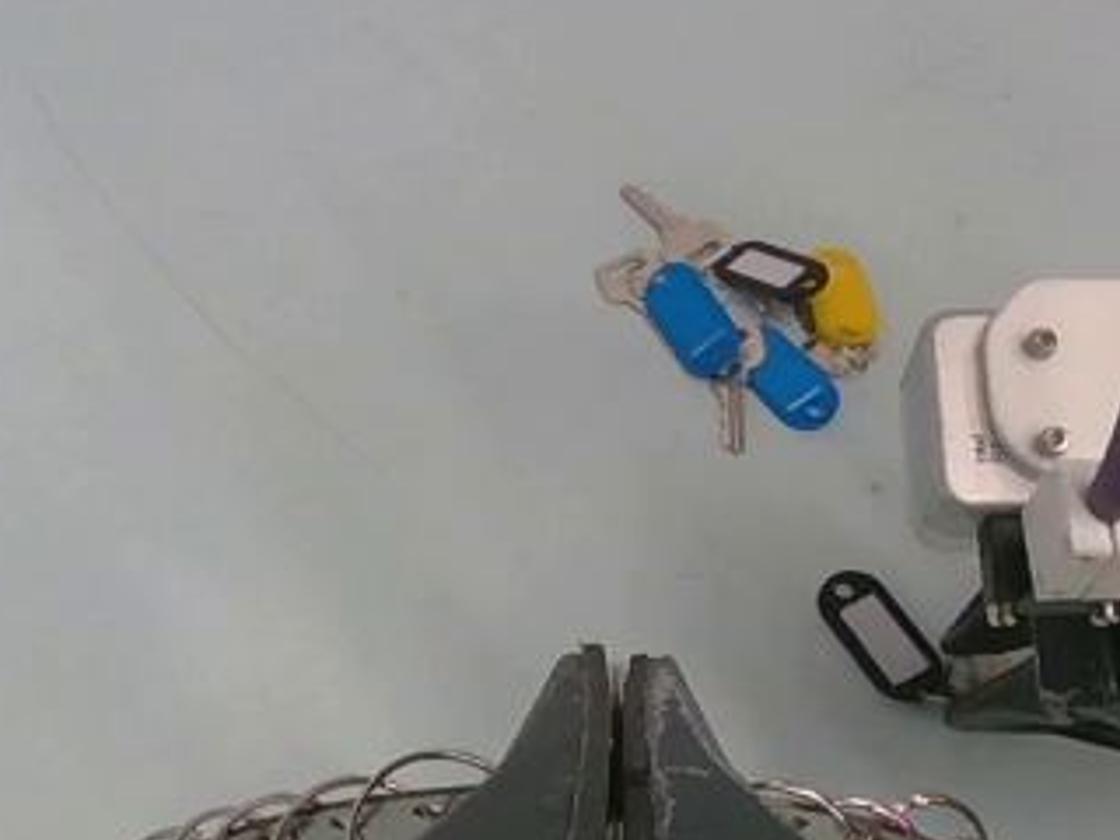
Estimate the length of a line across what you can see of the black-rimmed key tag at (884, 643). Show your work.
Real size ≈ 4.6 cm
Edge pixels: (834, 580), (926, 694)
Size in pixels = √((926 − 834)² + (694 − 580)²) = 146 px
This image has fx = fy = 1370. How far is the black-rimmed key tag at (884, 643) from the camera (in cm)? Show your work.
Distance = focal length × real size / size in pixels = 1370 × 4.6 / 146 = 43.2 cm
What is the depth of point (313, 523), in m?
0.434
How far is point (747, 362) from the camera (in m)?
0.469
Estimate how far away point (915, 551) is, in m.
0.434
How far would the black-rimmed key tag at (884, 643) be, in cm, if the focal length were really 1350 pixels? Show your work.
Distance = focal length × real size / size in pixels = 1350 × 4.6 / 146 = 42.5 cm
